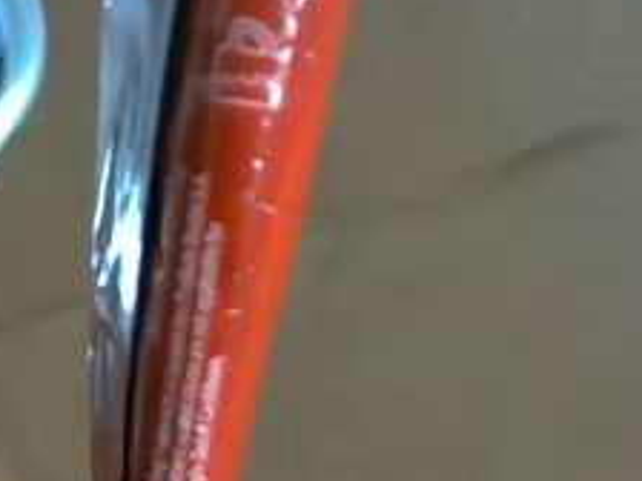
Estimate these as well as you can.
Estimate depth: pixel x=551, y=410. In centimetres, please. Use a full sentence.
=> Relative to the camera, pixel x=551, y=410 sits at a depth of 28.8 cm.
Going by depth from the camera, is pixel x=388, y=259 the nearer one relative to pixel x=219, y=353?
=> no
For this image, determine the depth of pixel x=308, y=465. In centimetres, please. Use a full sentence.
=> The camera is separated from pixel x=308, y=465 by 30.0 cm.
How much distance separates the camera from pixel x=460, y=387 (centimetres)? Use a full sentence.
=> From where the picture was taken, pixel x=460, y=387 is about 28.6 cm away.
Tell me how far into the scene pixel x=353, y=324 sits, measured from the camera. In centimetres, please. Use a full sentence.
=> Seen from the camera, pixel x=353, y=324 lies at a depth of 27.8 cm.
How far is pixel x=594, y=453 from where the picture was taken (centimetres)? Use a full sentence.
=> The estimated depth of pixel x=594, y=453 from the camera is 29.4 cm.
